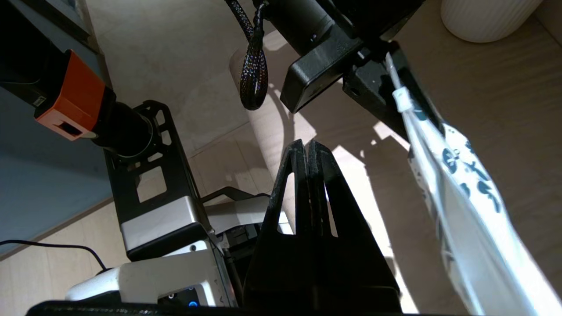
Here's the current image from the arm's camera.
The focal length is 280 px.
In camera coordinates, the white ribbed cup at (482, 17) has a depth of 302 millimeters.
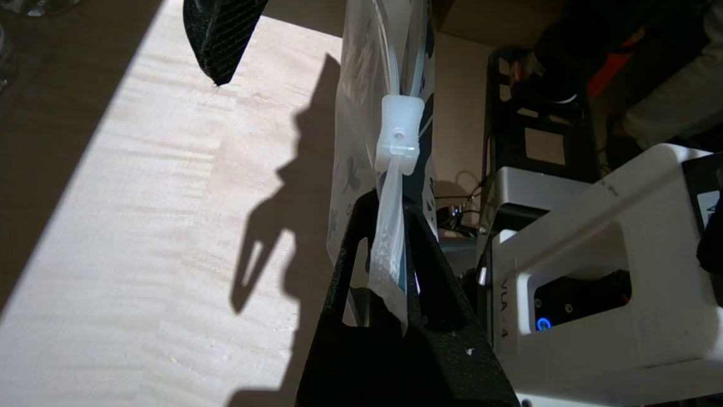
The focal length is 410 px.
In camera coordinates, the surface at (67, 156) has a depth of 251 millimeters.
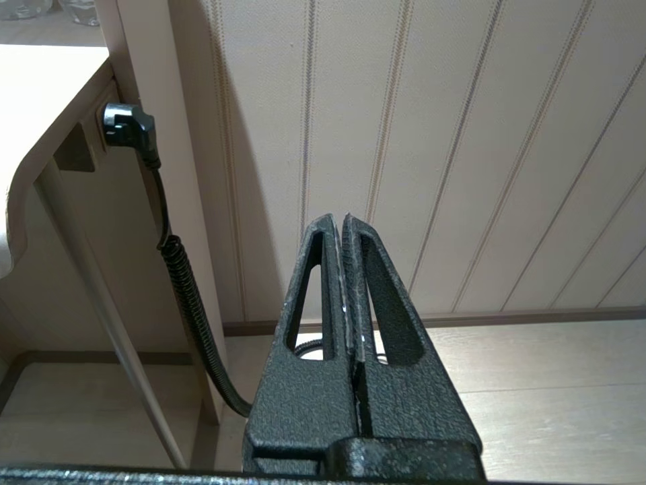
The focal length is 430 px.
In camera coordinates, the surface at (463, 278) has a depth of 1027 millimeters.
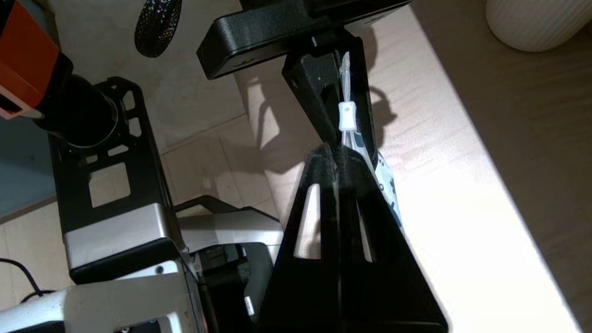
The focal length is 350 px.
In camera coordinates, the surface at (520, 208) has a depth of 304 millimeters.
